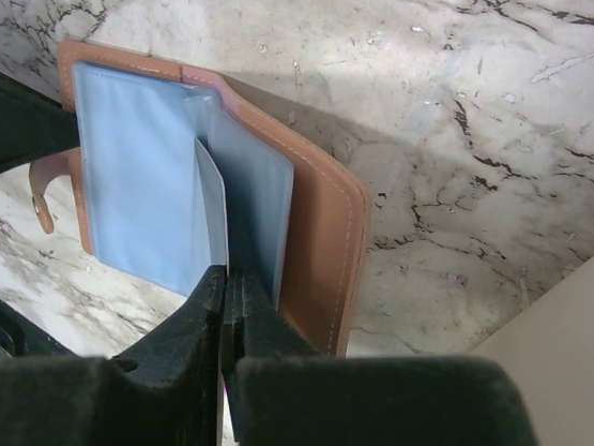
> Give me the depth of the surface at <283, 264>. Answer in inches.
6.2 in
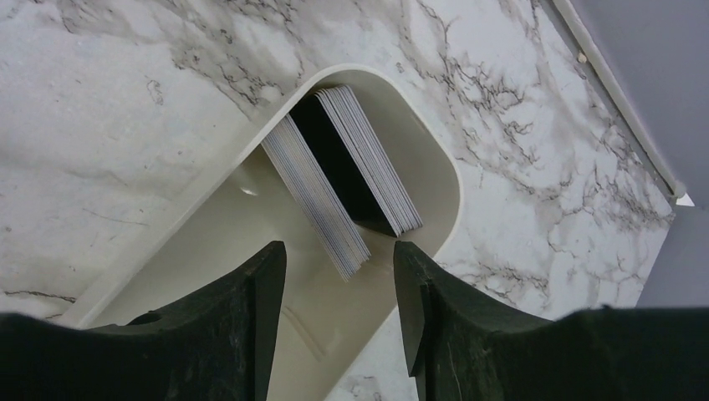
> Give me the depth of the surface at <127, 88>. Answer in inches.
7.0 in
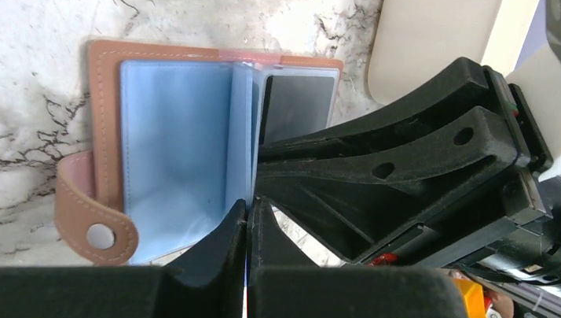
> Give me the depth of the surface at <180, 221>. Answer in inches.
6.7 in
